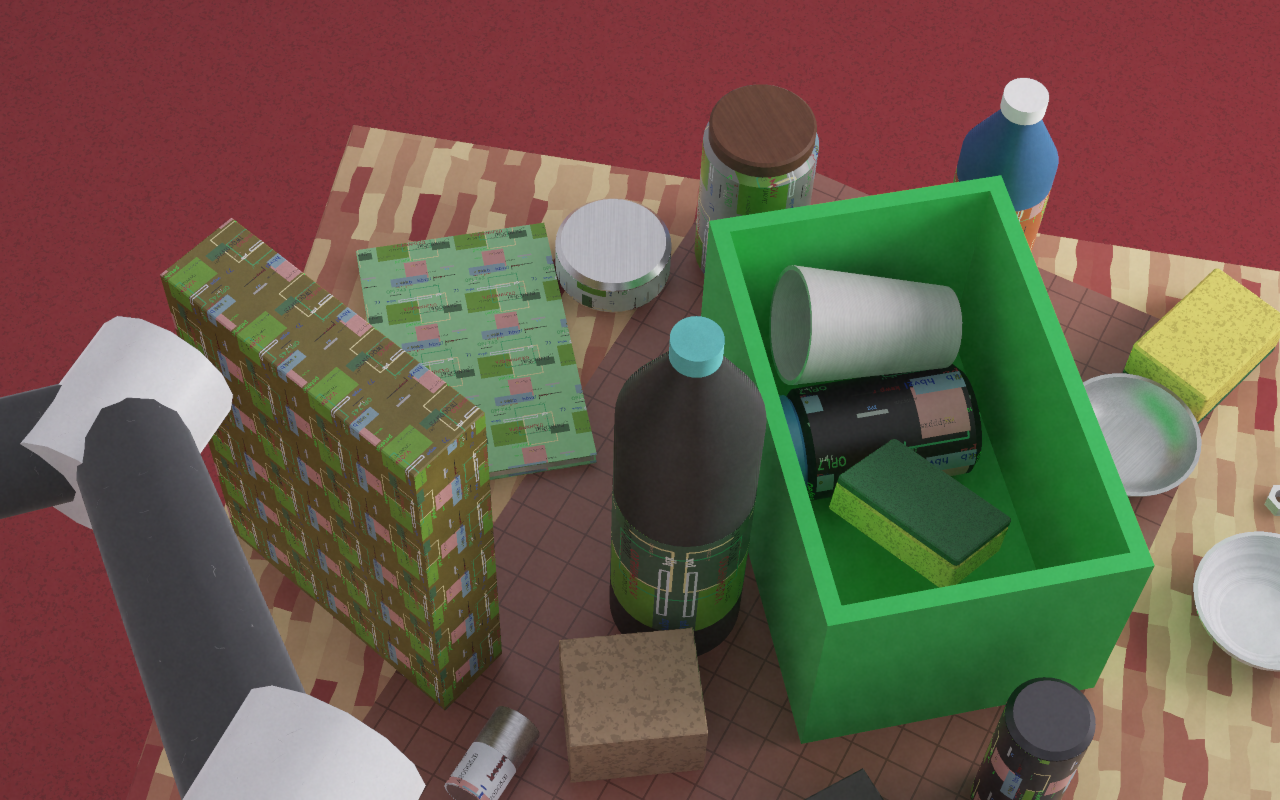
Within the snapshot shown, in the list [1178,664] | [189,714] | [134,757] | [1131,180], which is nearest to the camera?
[189,714]

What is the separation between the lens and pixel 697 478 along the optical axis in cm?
116.5

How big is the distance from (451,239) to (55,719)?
108.3 cm

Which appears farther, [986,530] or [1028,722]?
[986,530]

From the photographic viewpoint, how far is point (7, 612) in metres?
2.415

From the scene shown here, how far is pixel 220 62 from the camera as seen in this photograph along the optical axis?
2.884m

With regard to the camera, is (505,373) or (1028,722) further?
(505,373)

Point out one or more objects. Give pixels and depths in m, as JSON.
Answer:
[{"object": "jar", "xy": [755, 157], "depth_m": 1.399}, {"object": "box", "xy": [632, 705], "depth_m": 1.279}]

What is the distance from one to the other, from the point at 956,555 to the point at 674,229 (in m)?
0.391

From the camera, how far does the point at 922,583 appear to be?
139.3 cm

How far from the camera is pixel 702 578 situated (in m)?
1.269

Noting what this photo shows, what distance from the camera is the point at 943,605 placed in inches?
47.18

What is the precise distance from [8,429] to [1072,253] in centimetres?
85.4

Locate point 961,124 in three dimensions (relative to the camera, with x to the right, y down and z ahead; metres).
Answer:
(0.446, -0.382, 2.857)

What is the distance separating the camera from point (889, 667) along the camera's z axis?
125.8 centimetres

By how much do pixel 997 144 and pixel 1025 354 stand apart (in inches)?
5.82

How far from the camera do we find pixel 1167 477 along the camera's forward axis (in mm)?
1435

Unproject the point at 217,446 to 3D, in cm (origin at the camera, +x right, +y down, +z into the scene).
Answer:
(-26.6, 2.9, 129.6)
